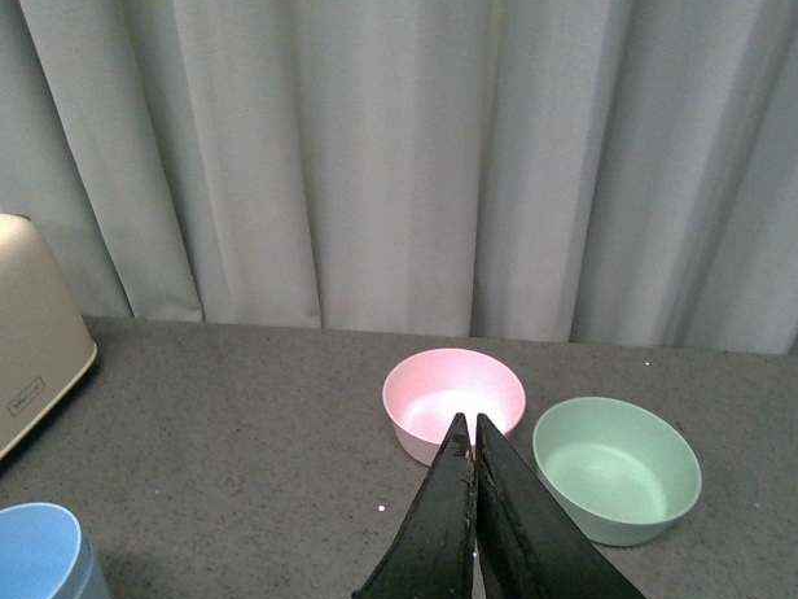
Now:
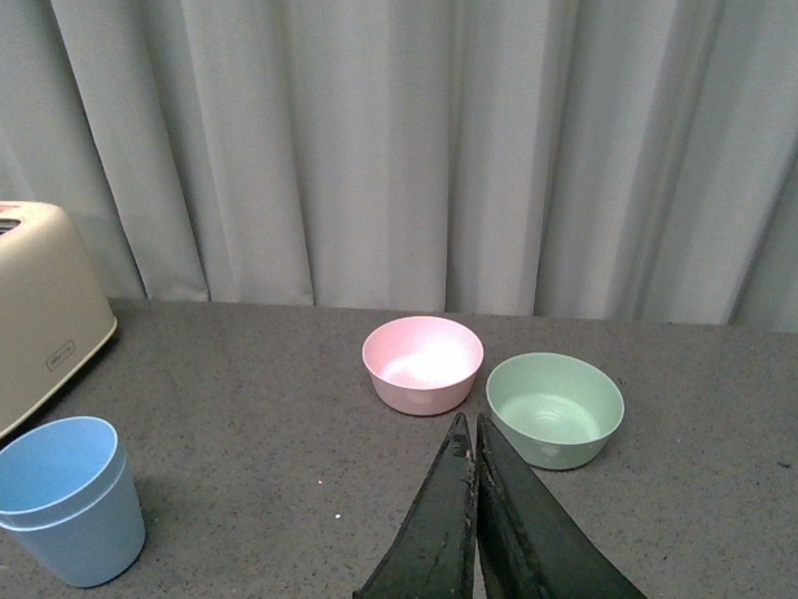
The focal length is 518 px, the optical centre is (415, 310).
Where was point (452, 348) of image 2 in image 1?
[486, 388]
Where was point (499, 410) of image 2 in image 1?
[544, 464]
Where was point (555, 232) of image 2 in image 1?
[597, 249]
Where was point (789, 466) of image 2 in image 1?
out of view
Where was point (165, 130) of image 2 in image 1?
[151, 129]
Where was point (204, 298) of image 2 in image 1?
[197, 319]
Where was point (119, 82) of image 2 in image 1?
[95, 72]
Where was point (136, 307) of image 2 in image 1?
[120, 329]
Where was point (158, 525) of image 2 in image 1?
out of view
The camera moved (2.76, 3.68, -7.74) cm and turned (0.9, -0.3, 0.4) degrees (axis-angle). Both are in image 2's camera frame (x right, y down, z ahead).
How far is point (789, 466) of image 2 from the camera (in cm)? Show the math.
In image 1: out of view, so can't triangulate
Depth ~ 44.6 cm
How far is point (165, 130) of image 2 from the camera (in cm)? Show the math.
In image 1: (151, 129)
Lens distortion: small
Corrected for the turn = (151, 129) rotated by (-0.9, 0.3, -0.4) degrees = (155, 140)
Shift in x = 155 - 165 = -10 px
Pixels from centre = 155 - 415 = -260 px
Depth = (focal length * move right - pixels from centre * move ahead) / shift = (518 * 2.76 - (-260) * (-7.74)) / (-10) = (1429.68 - 2012.4) / (-10) = -582.72 / (-10) = 58.3 cm
